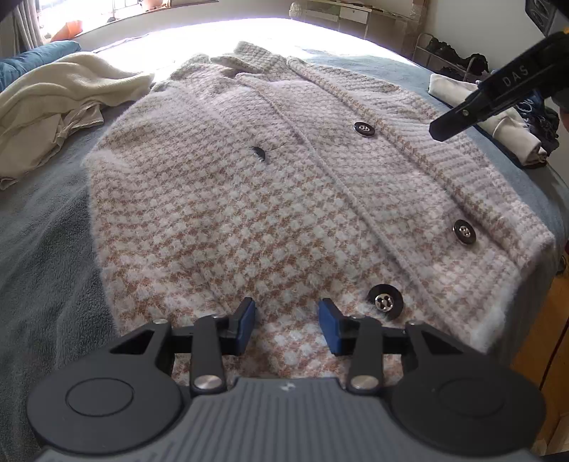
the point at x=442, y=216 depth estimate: 0.211m
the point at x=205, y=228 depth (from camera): 0.193m
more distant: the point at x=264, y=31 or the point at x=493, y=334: the point at x=264, y=31
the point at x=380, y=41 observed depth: 1.429m
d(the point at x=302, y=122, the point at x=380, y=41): 1.908m
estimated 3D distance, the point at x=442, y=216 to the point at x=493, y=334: 0.114m
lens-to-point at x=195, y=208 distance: 0.204m
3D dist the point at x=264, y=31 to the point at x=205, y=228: 0.986m
